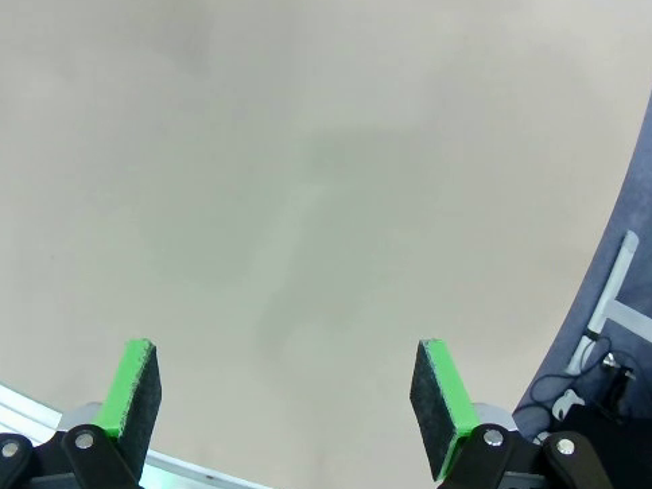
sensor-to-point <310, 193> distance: 34 cm
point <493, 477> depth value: 8 cm
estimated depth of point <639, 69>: 35 cm
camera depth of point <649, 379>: 150 cm
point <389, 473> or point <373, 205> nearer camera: Point <373, 205>
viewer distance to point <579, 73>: 35 cm
